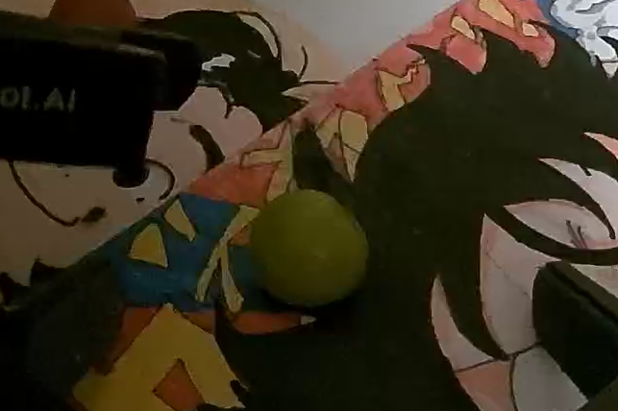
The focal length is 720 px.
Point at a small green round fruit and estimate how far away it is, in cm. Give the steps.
Pixel: (306, 240)
Endpoints: (250, 248), (367, 248)
Apparent size = 367 − 250 = 117 px
Physical size ≈ 2.5 cm
Distance = focal length × physical size ÷ apparent size = 720 × 2.5 ÷ 117 = 15.4 cm
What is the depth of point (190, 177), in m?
0.188
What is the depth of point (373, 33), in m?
0.234
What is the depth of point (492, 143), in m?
0.197
